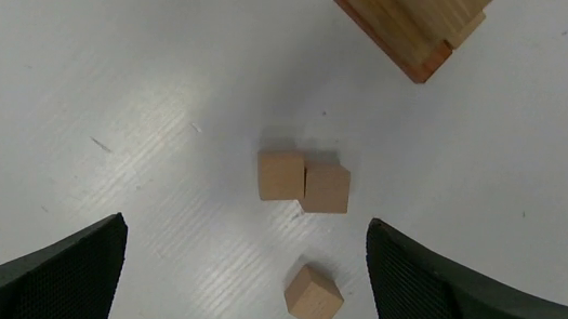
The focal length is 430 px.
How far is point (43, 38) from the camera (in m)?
0.284
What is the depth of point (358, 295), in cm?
33.3
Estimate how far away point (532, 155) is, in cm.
31.9
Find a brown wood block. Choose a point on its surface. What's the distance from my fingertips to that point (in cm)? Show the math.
Where the fingertips would meet: pixel (243, 224), depth ≈ 14.9 cm
Brown wood block: pixel (313, 295), depth ≈ 29.8 cm
Forward = object depth - fingertip depth = 29.8 - 14.9 = 14.9 cm
Right of the fingertips ≈ 4.3 cm
Down from the fingertips ≈ 6.8 cm
Straight-line distance = √(forward² + right² + down²) = √(14.9² + 4.3² + 6.8²) = 16.9 cm
